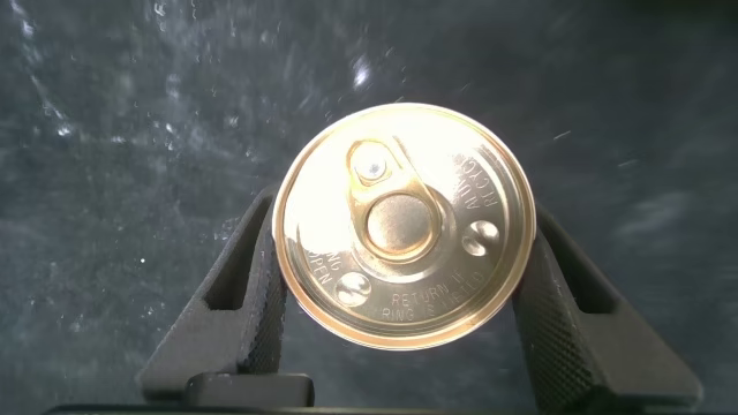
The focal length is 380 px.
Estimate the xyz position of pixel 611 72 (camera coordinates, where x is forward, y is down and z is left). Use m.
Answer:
(0.135, -0.051, -0.089)

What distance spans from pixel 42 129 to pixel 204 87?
68 mm

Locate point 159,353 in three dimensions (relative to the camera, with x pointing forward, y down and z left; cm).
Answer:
(7.3, 2.8, 4.1)

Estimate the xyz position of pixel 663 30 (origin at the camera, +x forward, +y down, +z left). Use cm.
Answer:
(13.1, -6.4, -10.5)

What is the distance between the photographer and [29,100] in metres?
0.142

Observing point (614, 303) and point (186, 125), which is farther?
point (186, 125)

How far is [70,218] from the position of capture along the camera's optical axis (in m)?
0.155

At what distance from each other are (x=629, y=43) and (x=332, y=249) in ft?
0.420

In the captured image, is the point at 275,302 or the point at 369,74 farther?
the point at 369,74

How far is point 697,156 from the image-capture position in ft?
0.465

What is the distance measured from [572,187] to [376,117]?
0.312 ft

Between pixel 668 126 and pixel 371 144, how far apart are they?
12.1 centimetres

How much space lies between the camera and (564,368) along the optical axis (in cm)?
8.2

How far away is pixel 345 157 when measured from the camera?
96 millimetres

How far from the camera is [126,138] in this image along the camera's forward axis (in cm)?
14.5

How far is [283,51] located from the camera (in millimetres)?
135

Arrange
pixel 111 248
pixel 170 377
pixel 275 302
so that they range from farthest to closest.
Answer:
1. pixel 111 248
2. pixel 275 302
3. pixel 170 377

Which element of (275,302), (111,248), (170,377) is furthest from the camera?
(111,248)

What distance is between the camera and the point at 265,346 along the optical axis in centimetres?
8.8

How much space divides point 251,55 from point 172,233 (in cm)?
7.9

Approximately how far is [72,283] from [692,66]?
0.860ft

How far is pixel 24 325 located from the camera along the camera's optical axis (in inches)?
6.67
